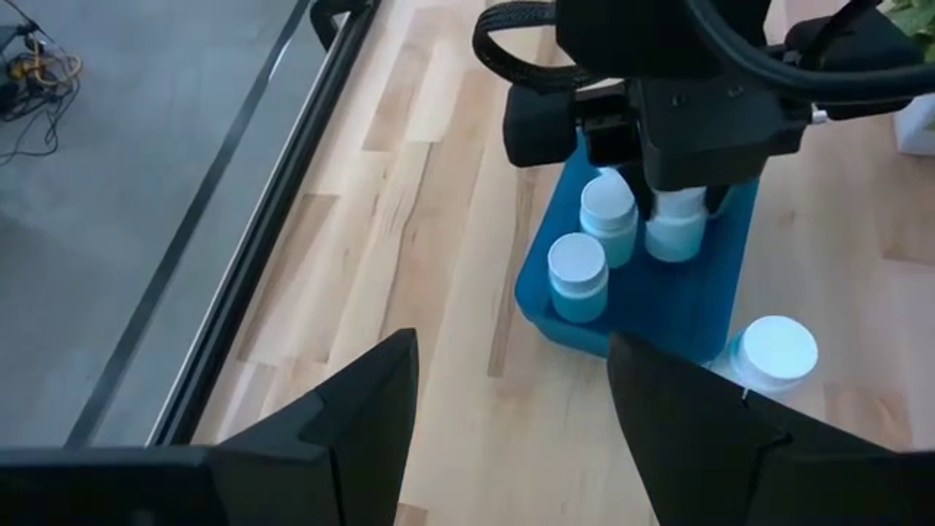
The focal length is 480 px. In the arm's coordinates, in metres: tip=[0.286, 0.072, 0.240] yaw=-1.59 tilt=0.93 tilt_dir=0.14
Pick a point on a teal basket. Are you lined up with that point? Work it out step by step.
Teal basket: at (669, 306)
Where the gripper would land if lowered vertically: (564, 492)
Gap right in the picture ≈ 0.090 m
Gap up in the picture ≈ 0.121 m
Picture right, in the arm's axes = (cos(yaw), sin(yaw)) = (cos(-1.59), sin(-1.59)) = (-0.019, -1.000)
Picture up, in the arm's axes = (-sin(yaw), cos(yaw)) = (1.000, -0.019)
Move = gap right × picture right + gap up × picture up = 0.090 × (-0.019, -1.000) + 0.121 × (1.000, -0.019) = (0.119, -0.092) m
Target = tip + move = (0.286, 0.072) + (0.119, -0.092) = (0.405, -0.020) m
Distance to move = √(0.119² + (-0.092)²) = 0.150 m
Lined up (within 0.02 m)? 0.150 ≥ 0.02, so no
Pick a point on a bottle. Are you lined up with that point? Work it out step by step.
Bottle: at (579, 272)
Where the gripper would land if lowered vertically: (564, 492)
Gap right in the picture ≈ 0.025 m
Gap up in the picture ≈ 0.114 m
Picture right, in the arm's axes = (cos(yaw), sin(yaw)) = (cos(-1.59), sin(-1.59)) = (-0.019, -1.000)
Picture up, in the arm's axes = (-sin(yaw), cos(yaw)) = (1.000, -0.019)
Move = gap right × picture right + gap up × picture up = 0.025 × (-0.019, -1.000) + 0.114 × (1.000, -0.019) = (0.114, -0.027) m
Target = tip + move = (0.286, 0.072) + (0.114, -0.027) = (0.400, 0.045) m
Distance to move = √(0.114² + (-0.027)²) = 0.117 m
Lined up (within 0.02 m)? 0.117 ≥ 0.02, so no
